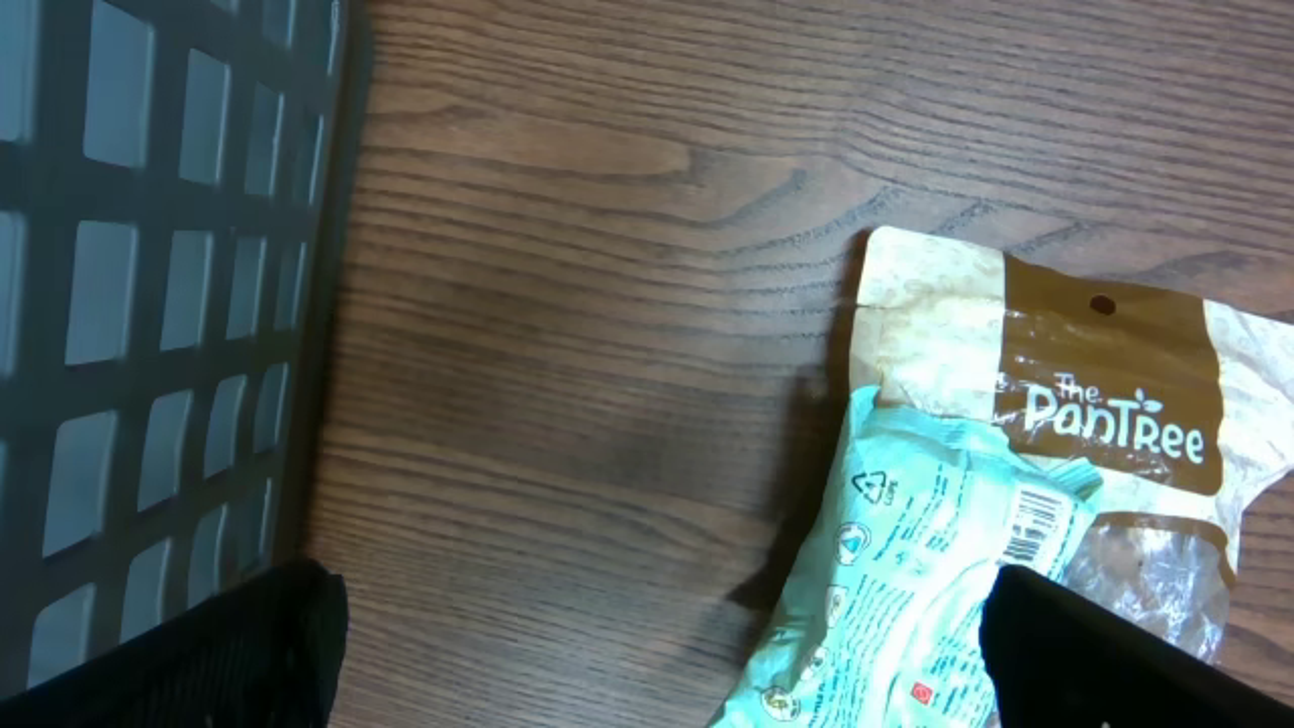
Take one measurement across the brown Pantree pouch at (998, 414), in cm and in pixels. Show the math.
Physical size ≈ 12.9 cm
Edges: (852, 368), (1255, 495)
Size in the image = sqrt((1255 - 852)^2 + (495 - 368)^2) = 423 px
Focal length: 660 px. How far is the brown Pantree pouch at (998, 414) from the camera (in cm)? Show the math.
Depth = focal length * physical size / size in the image = 660 * 12.9 / 423 = 20.1 cm
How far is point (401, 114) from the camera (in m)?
0.231
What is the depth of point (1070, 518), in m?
0.184
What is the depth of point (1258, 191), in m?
0.213
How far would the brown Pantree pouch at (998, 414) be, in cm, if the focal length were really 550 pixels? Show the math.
Depth = focal length * physical size / size in the image = 550 * 12.9 / 423 = 16.8 cm
